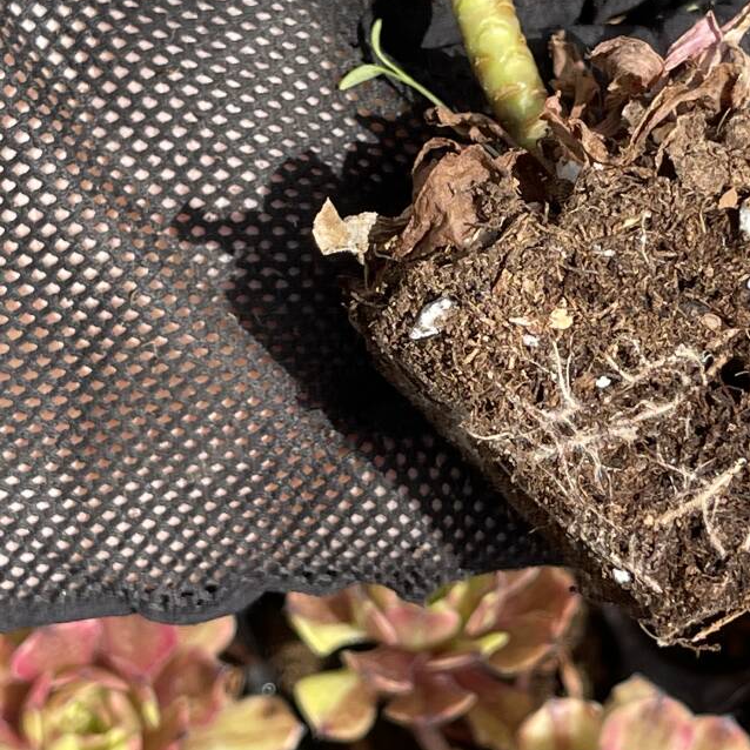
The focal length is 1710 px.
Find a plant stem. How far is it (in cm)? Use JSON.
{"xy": [500, 57], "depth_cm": 21.5}
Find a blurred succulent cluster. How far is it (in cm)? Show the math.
Position in the image: (439, 660)
Opposite edges: (298, 683), (571, 637)
Apparent span = √((571 - 298)² + (683 - 637)²) = 277 px
True span ≈ 4.9 cm
Distance from the camera = focal length × true span / apparent span = 1710 × 4.9 / 277 = 30.2 cm
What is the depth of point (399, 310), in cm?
20.5
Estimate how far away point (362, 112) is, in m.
0.24
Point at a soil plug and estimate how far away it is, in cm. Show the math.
Position in the image: (633, 330)
Opposite edges: (558, 37), (722, 617)
Apparent span = √((722 - 558)² + (617 - 37)²) = 603 px
True span ≈ 7.4 cm
Distance from the camera = focal length × true span / apparent span = 1710 × 7.4 / 603 = 21.0 cm
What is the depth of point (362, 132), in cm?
23.9
